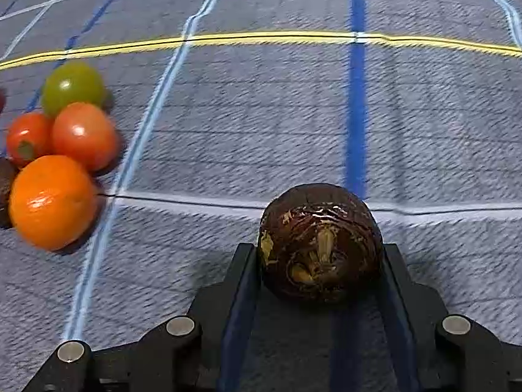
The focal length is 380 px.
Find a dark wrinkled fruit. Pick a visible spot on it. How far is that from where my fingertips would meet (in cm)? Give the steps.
Where the fingertips would meet: pixel (319, 261), depth ~ 12.9 cm
Dark wrinkled fruit: pixel (320, 243), depth ~ 10.0 cm
Forward = object depth - fingertip depth = 10.0 - 12.9 = -2.9 cm
Right of the fingertips ~ 0.0 cm
Down from the fingertips ~ -1.3 cm
Total distance = sqrt(forward**2 + right**2 + down**2) = sqrt((-2.9)**2 + 0.0**2 + (-1.3)**2) = 3.2 cm
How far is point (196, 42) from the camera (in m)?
0.21
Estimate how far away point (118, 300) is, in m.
0.12
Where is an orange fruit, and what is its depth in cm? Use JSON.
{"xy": [52, 196], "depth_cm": 11.9}
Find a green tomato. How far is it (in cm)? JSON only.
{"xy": [72, 83], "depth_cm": 15.8}
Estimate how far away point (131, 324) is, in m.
0.12
